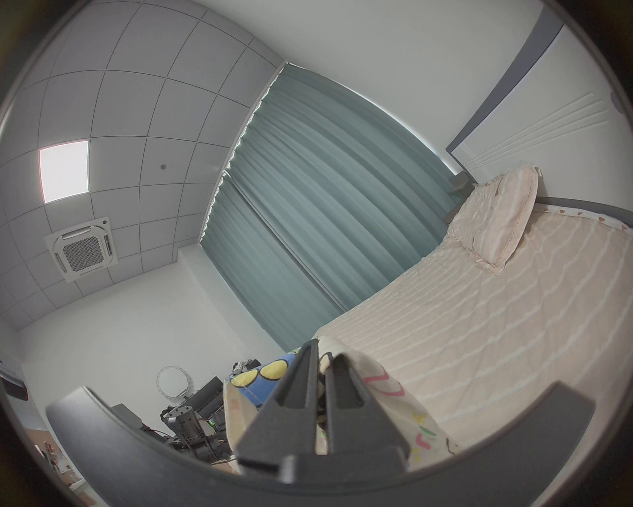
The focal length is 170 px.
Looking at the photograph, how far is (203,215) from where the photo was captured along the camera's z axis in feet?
8.572

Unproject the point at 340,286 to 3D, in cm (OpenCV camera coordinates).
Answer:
(28.1, 36.4, 188.7)

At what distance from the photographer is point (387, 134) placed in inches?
49.52

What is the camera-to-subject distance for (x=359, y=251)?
1.680 metres

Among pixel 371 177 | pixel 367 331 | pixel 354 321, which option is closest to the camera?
pixel 367 331

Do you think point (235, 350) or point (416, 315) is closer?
point (416, 315)

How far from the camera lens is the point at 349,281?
71.78 inches

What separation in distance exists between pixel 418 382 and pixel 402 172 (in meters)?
1.497

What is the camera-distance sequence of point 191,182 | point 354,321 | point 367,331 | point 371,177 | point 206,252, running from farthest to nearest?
point 206,252
point 191,182
point 371,177
point 354,321
point 367,331

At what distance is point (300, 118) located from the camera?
1531mm

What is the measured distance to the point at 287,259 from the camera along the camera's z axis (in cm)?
211.4

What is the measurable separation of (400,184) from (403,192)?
7.7 cm

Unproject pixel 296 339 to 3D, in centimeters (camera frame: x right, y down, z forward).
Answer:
(-29.7, 134.7, 251.6)

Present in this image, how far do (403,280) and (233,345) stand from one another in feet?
9.469

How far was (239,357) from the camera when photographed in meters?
2.515

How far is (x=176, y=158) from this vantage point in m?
1.503

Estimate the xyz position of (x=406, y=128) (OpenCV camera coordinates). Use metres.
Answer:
(0.790, -1.086, 1.169)

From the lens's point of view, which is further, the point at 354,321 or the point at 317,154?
the point at 317,154

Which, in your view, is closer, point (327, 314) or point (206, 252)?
point (327, 314)

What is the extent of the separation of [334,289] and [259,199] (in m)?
1.440

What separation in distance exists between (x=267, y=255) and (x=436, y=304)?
2.024 meters

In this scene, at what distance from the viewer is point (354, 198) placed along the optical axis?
1558 mm

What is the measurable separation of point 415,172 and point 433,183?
0.180m
